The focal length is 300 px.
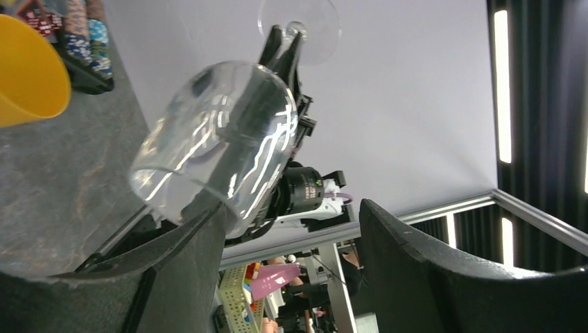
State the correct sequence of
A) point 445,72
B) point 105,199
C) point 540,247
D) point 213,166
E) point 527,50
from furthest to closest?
point 540,247
point 527,50
point 445,72
point 105,199
point 213,166

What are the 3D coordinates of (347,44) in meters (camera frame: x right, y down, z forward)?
(0.125, -0.317, 0.771)

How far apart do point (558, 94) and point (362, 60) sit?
168.0 cm

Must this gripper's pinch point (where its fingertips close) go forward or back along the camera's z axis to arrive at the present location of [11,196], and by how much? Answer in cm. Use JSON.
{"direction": "forward", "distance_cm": 22.1}

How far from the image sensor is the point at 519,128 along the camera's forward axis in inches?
82.03

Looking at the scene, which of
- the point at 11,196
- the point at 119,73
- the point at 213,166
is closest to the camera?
the point at 213,166

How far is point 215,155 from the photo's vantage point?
14.7cm

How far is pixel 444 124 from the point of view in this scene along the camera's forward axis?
2.774ft

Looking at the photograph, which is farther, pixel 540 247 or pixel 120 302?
pixel 540 247

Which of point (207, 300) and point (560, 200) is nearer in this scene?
point (207, 300)

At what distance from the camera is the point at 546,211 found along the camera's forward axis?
208.3 centimetres

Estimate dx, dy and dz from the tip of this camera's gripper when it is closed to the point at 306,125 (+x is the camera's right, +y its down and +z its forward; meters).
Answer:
(0.010, -0.062, 0.163)

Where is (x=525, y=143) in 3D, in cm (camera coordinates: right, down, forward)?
(157.9, -16.5, 206.7)

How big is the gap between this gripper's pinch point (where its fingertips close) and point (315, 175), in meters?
0.22

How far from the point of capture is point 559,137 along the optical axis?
1.81 m

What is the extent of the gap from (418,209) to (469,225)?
274.1 centimetres

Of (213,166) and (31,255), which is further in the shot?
(31,255)

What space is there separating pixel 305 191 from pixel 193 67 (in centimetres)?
57.1

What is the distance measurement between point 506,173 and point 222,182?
107.50 inches

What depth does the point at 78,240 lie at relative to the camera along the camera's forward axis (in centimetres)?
45.6

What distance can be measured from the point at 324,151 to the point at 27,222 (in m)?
0.64

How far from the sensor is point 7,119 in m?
0.23

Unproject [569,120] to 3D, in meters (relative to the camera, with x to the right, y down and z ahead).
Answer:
(1.577, -0.275, 1.727)

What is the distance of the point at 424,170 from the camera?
0.88 metres

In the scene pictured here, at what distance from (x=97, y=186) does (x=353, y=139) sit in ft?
2.01

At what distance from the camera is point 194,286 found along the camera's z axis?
0.309ft

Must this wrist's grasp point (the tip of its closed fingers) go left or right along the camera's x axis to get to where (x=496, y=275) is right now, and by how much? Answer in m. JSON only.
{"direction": "right", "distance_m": 0.040}
